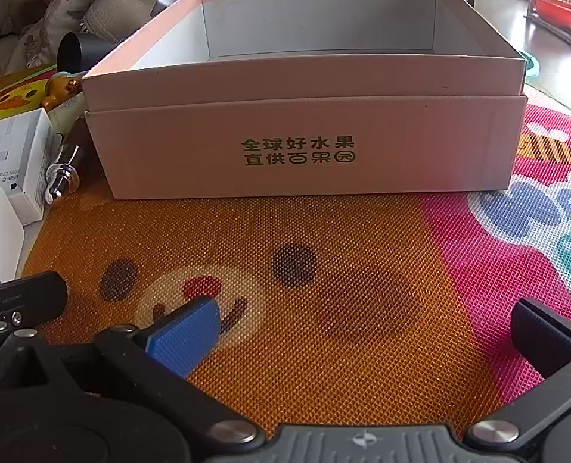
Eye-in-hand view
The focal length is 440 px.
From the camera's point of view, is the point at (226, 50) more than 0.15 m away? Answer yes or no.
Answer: yes
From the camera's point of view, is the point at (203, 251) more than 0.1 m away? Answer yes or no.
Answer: yes
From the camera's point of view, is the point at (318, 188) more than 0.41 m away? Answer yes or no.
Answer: no
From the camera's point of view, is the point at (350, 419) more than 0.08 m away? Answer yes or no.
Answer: yes
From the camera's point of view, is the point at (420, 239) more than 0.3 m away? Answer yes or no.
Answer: no
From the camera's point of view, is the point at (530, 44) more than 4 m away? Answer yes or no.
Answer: no
